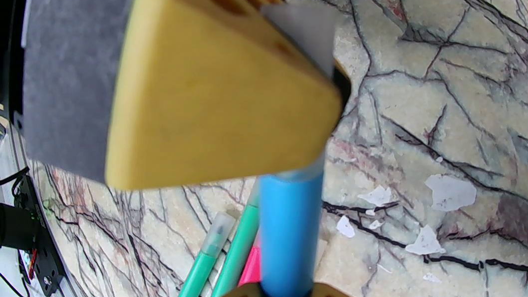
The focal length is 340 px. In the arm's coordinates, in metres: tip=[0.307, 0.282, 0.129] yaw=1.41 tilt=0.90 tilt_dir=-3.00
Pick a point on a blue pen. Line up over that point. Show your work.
Blue pen: pixel (291, 217)
Where the gripper would land: (295, 273)
Gap right in the picture ≈ 0.008 m
Gap up in the picture ≈ 0.017 m
Picture right, in the arm's axes = (cos(yaw), sin(yaw)) = (cos(1.41), sin(1.41)) = (0.160, 0.987)
Picture up, in the arm's axes = (-sin(yaw), cos(yaw)) = (-0.987, 0.160)
Move = gap right × picture right + gap up × picture up = 0.008 × (0.160, 0.987) + 0.017 × (-0.987, 0.160) = (-0.015, 0.011) m
Goal = tip + move = (0.307, 0.282) + (-0.015, 0.011) = (0.292, 0.293) m
Distance to move = √((-0.015)² + 0.011²) = 0.019 m
Lined up already (within 0.02 m)? 0.019 < 0.02, so yes
